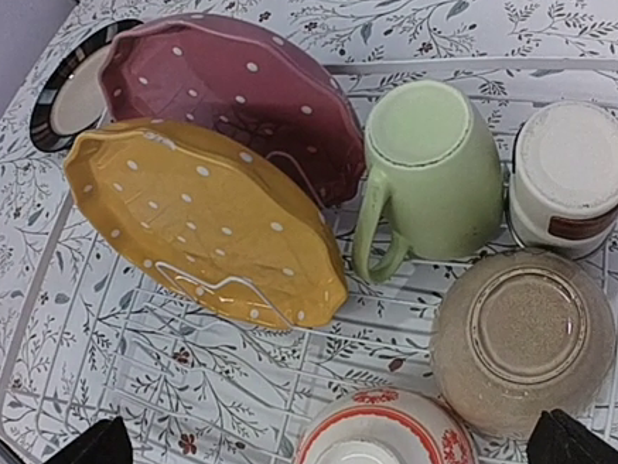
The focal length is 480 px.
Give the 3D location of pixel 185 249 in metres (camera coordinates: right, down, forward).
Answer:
(-0.079, 0.012, 0.303)

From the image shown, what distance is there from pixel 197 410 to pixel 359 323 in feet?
0.48

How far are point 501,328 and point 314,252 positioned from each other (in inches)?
4.00

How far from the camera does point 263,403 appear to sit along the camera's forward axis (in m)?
0.34

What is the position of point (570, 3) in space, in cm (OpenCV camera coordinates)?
(24.9, -21.5, 37.5)

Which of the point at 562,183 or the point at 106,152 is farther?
the point at 106,152

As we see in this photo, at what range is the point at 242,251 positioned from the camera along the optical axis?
0.28 m

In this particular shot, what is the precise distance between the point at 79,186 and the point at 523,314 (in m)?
0.27

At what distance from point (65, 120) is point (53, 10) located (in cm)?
40.1

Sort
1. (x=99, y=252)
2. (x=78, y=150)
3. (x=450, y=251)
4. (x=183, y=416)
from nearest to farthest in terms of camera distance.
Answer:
1. (x=78, y=150)
2. (x=450, y=251)
3. (x=183, y=416)
4. (x=99, y=252)

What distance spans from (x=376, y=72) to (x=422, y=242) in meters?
0.21

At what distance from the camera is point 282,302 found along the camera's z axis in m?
0.30

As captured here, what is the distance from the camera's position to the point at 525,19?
1.270ft

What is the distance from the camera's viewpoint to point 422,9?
0.44m

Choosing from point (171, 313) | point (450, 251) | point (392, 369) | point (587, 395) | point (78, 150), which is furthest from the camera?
point (171, 313)

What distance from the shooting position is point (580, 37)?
0.36 m

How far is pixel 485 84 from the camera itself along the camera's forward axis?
377mm

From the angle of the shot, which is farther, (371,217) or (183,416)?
(183,416)

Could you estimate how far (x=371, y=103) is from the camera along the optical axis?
414mm

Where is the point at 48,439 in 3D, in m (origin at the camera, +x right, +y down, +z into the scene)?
(-0.258, 0.208, 0.402)

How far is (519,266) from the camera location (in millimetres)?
228

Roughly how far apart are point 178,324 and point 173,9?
1.511 ft
